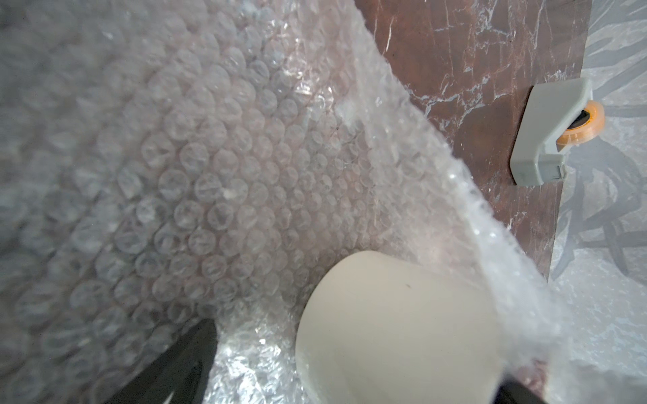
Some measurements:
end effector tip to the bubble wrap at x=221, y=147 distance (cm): 8
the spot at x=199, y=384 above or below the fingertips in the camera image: below
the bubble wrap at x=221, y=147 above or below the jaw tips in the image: above
